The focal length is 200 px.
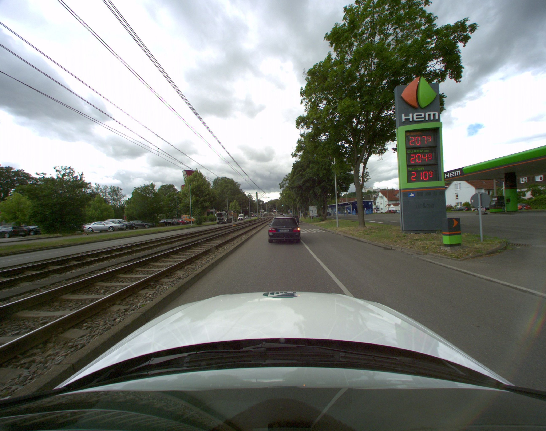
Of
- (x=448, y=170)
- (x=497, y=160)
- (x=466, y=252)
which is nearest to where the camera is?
(x=466, y=252)

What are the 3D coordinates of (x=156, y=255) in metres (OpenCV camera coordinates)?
(-4.88, 1.67, 8.30)

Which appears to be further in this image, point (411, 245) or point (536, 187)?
point (536, 187)

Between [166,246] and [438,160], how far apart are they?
14461 millimetres

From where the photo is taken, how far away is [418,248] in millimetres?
7591

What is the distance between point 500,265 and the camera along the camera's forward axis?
17.5 ft

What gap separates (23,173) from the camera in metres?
65.3

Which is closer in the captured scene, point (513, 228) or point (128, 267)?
point (128, 267)

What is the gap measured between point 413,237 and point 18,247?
23543 millimetres

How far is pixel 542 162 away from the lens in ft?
60.7

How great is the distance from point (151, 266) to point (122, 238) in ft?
58.7

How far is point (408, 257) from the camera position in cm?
688

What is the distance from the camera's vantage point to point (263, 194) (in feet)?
170

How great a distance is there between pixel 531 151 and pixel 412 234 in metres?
17.3

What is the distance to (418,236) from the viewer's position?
9.37 metres

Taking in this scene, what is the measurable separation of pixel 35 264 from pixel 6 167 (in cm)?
9429

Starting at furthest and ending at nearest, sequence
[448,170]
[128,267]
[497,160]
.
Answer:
1. [448,170]
2. [497,160]
3. [128,267]

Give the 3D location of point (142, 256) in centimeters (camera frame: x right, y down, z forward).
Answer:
(-509, 156, 771)

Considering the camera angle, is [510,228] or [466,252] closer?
[466,252]

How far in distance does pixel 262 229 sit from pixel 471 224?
16650 mm

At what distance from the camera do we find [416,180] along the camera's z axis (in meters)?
10.4

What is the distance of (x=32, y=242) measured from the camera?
1656cm

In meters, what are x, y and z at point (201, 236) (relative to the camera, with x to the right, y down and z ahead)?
(-5.54, 1.65, 15.09)
